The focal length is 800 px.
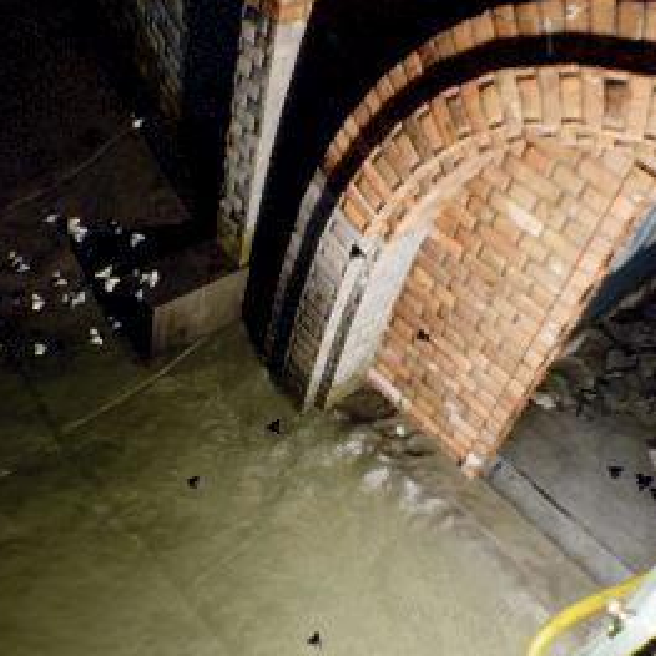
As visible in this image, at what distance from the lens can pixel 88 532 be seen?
449 centimetres

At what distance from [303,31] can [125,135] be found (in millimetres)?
1804

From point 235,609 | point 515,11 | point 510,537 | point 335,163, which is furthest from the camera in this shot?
point 510,537

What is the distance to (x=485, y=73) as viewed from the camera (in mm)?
3115

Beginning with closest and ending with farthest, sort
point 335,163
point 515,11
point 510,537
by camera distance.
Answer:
1. point 515,11
2. point 335,163
3. point 510,537

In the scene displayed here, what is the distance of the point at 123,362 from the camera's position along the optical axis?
16.7 feet

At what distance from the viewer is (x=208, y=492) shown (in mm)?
4662

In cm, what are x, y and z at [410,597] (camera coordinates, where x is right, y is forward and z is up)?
(45, 434, -149)

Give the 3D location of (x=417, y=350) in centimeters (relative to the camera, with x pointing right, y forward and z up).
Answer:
(53, 466, -14)

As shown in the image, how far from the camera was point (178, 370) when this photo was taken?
516 centimetres

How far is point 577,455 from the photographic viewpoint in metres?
5.08

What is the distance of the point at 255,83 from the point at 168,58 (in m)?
1.13

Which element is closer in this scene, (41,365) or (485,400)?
(485,400)

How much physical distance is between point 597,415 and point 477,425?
127 cm

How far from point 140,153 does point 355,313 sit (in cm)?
206

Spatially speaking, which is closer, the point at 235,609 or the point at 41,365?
the point at 235,609

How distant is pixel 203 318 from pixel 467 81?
2.46m

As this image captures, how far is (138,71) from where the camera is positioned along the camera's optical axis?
17.5ft

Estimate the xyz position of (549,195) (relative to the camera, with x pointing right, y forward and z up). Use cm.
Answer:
(101, 364, 59)

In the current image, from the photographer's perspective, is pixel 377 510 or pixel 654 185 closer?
pixel 654 185

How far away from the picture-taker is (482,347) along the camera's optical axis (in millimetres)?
4291

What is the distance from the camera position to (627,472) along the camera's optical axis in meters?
5.06

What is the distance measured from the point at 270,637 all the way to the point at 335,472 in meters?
1.02
